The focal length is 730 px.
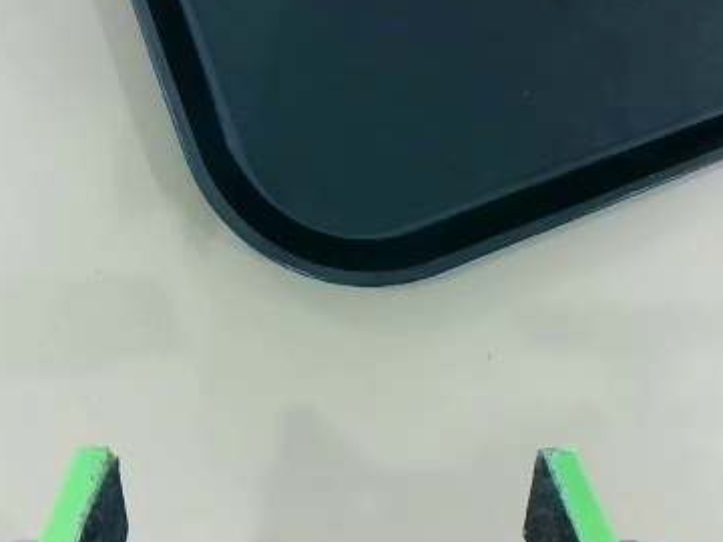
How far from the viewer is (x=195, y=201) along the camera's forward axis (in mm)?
234

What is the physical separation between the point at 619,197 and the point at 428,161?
0.223ft

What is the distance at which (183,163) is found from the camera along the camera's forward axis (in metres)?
0.233

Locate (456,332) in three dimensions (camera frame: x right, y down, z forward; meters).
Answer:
(0.033, 0.021, 0.250)

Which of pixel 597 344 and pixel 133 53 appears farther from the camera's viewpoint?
pixel 597 344

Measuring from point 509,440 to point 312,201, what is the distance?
11.0 centimetres

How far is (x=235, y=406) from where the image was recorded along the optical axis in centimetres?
23.9

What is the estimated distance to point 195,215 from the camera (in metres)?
0.234

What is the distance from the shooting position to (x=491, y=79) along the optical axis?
0.242m

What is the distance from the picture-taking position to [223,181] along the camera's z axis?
224 millimetres

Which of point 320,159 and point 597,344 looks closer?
point 320,159

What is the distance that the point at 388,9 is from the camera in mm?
236

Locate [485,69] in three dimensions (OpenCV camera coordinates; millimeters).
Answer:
(43, -69, 242)

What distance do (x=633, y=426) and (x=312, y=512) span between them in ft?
0.410

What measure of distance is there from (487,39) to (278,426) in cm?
15.1

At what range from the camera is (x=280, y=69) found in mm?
232

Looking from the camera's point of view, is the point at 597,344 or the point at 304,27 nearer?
the point at 304,27
